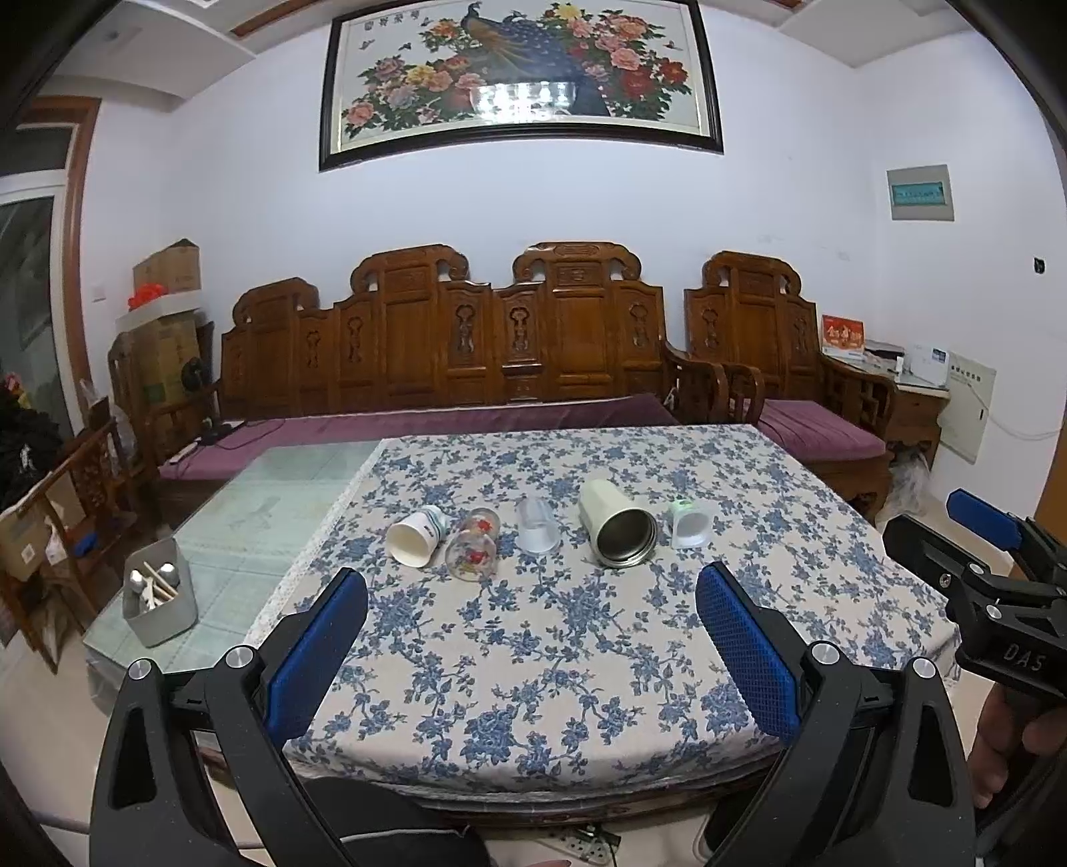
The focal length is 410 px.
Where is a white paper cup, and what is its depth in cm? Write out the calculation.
Position in the image: (415, 535)
Edge pixels: (401, 519), (435, 552)
Size in the image = sqrt((435 - 401)^2 + (552 - 519)^2) = 47 px
Actual size: about 6.5 cm
Distance = focal length * actual size / size in the image = 410 * 6.5 / 47 = 56.7 cm
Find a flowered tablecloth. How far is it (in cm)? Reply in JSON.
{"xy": [534, 667], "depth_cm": 39.2}
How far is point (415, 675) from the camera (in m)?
0.380
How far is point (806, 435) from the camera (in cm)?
114.6
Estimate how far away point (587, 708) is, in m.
0.341
